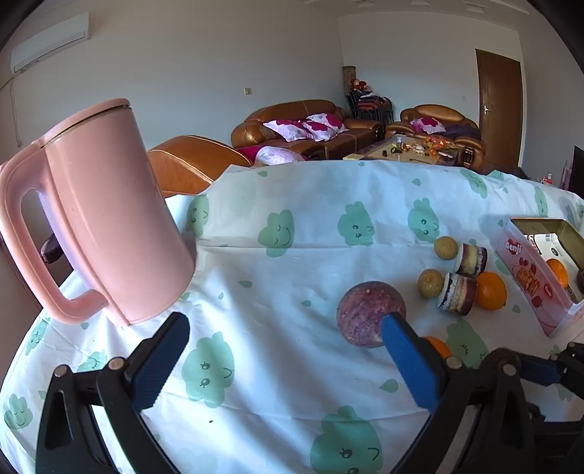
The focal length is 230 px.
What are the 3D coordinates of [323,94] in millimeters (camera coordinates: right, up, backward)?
(541, 2389, -3323)

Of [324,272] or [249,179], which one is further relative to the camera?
[249,179]

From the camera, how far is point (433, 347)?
7.2cm

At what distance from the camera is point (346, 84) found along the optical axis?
3647mm

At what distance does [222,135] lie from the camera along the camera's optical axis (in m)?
2.312

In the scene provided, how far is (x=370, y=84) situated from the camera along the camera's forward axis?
3.504 metres

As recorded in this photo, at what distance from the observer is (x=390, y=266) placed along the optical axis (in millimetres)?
224

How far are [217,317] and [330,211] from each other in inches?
7.03

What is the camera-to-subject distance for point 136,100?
1.458 meters

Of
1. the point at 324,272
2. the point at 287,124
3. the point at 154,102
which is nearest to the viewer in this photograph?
the point at 324,272

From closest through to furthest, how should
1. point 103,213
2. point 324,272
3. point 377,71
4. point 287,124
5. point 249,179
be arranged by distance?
point 103,213
point 324,272
point 249,179
point 287,124
point 377,71

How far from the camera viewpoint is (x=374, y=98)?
327.3 centimetres

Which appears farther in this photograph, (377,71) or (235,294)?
(377,71)

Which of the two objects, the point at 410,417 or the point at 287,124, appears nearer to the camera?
the point at 410,417

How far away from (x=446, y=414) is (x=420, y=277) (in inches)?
6.63

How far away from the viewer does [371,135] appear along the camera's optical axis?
9.564ft

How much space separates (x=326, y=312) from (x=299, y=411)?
8.8cm

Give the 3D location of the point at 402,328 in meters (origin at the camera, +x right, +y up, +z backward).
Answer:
(0.049, -0.039, -0.088)

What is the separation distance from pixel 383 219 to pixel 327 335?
17.1 centimetres

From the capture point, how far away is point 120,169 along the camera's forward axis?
15.6 cm

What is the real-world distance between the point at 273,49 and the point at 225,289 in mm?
3378

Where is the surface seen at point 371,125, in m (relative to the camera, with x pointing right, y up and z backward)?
(1.201, 1.678, -3.038)

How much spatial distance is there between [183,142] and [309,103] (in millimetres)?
2403
